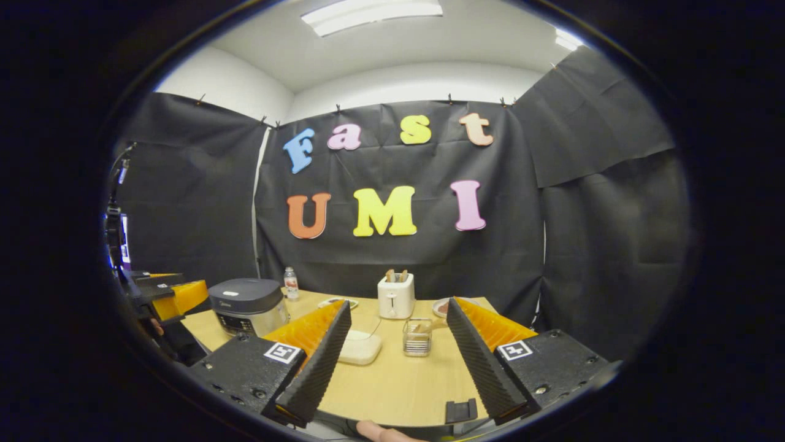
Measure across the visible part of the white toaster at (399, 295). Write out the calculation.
Real size: about 13.3 cm
Endpoints: (378, 297), (414, 295)
Apparent size = sqrt((414 - 378)^2 + (297 - 295)^2) = 36 px
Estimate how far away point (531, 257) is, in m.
0.883
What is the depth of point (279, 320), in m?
0.450
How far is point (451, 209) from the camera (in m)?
1.005
